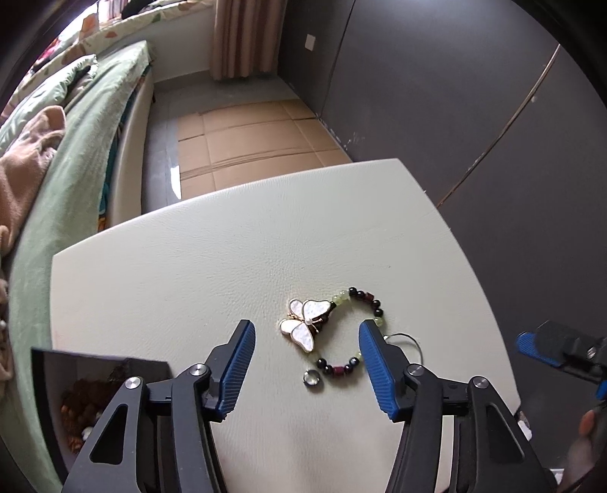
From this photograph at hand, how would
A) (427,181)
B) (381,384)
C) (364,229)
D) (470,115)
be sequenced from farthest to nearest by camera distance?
(427,181)
(470,115)
(364,229)
(381,384)

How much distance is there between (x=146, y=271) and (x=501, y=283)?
0.709 meters

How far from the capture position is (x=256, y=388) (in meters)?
0.145

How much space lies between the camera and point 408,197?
0.241 m

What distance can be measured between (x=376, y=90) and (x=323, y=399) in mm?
874

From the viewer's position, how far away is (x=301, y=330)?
0.165 m

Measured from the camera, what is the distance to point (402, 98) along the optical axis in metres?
0.545

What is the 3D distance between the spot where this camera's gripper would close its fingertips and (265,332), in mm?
46

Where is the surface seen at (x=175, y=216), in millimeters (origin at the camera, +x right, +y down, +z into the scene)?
(-118, -43, 187)

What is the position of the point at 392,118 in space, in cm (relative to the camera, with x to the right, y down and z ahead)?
(28.5, -47.7, 62.3)

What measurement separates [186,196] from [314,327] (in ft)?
2.439

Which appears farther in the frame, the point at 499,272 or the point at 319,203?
the point at 499,272

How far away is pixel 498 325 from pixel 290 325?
648 millimetres

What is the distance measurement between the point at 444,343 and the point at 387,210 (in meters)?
0.144

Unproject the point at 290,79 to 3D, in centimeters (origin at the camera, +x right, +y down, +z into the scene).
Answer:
(-9.2, -112.8, 110.4)

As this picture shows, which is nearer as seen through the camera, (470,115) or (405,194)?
(405,194)

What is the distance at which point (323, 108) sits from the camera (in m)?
0.946

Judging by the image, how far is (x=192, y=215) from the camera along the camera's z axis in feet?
0.626

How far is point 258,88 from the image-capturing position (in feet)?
3.622

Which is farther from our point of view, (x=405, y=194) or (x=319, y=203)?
(x=405, y=194)

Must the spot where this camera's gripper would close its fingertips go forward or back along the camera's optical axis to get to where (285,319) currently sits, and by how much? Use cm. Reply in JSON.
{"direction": "forward", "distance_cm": 3.8}

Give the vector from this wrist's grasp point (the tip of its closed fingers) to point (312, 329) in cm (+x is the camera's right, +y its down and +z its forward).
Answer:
(0.5, 1.3, 3.6)

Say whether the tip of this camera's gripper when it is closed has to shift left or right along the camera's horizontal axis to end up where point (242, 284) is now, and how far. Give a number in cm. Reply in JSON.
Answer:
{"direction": "left", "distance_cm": 4.8}

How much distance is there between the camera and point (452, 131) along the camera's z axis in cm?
45.1

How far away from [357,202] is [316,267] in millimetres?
85

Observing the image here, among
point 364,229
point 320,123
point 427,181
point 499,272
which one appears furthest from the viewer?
point 320,123

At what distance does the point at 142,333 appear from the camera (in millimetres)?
143
